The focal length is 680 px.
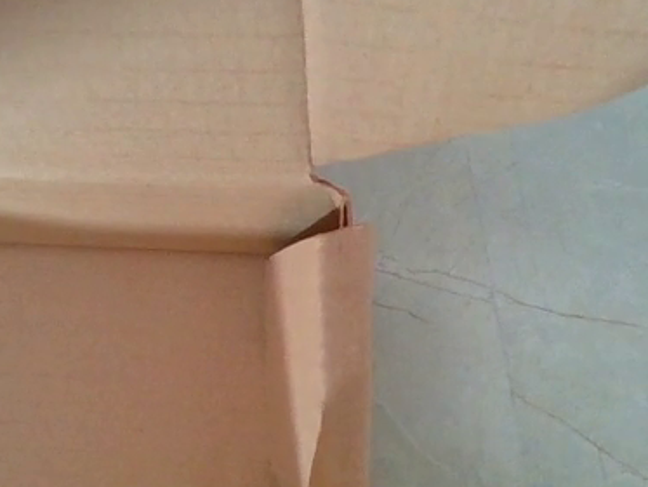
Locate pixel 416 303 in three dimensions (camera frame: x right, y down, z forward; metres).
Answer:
(0.016, 0.011, 0.119)

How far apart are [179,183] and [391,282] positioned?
0.134ft

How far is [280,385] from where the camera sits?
0.111 meters

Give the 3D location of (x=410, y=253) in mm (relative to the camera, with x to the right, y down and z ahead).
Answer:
(15, 2, 121)

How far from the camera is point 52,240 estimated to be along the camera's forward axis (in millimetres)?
123

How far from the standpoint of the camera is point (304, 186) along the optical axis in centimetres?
11.7

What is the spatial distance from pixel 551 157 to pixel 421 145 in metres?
0.024

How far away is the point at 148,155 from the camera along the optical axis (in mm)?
119

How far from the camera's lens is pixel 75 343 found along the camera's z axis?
12.0 cm

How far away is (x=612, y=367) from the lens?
0.116m

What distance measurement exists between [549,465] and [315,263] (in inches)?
2.12

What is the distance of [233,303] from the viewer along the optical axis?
0.390 ft

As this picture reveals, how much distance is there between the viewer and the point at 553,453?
4.51 inches

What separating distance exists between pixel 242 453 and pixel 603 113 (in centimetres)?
8.7

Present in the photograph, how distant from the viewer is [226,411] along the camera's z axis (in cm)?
11.6

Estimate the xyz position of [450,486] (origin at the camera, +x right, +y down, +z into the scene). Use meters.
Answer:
(0.022, 0.042, 0.115)

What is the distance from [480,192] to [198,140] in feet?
0.163

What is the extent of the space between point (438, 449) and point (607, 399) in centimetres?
3.0
